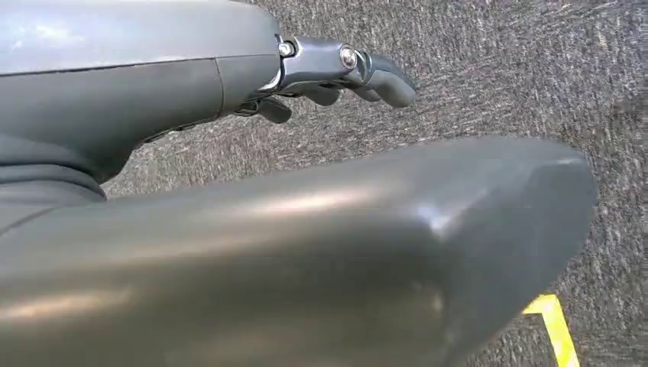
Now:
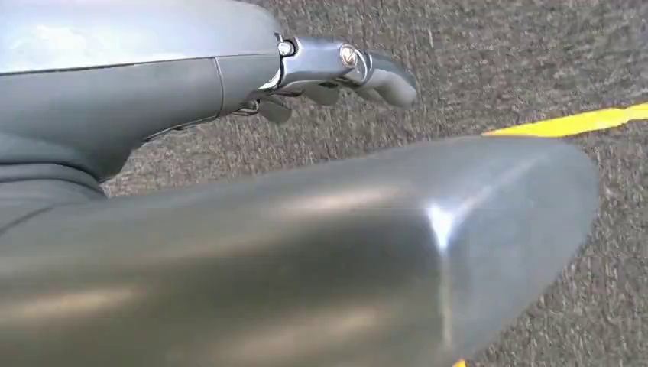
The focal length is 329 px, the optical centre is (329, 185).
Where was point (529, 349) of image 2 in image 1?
out of view
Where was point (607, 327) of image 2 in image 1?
out of view
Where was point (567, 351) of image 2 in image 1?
out of view
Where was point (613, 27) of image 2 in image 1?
out of view
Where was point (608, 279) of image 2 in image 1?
out of view
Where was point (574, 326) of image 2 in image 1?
out of view
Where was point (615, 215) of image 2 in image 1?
out of view
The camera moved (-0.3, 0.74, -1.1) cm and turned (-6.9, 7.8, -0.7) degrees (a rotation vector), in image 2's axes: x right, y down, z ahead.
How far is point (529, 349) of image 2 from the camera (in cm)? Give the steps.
Match in image 1: out of view, so can't triangulate
Depth by eye ≈ 47.6 cm
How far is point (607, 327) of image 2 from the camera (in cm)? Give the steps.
Match in image 1: out of view, so can't triangulate
Depth by eye ≈ 44.7 cm
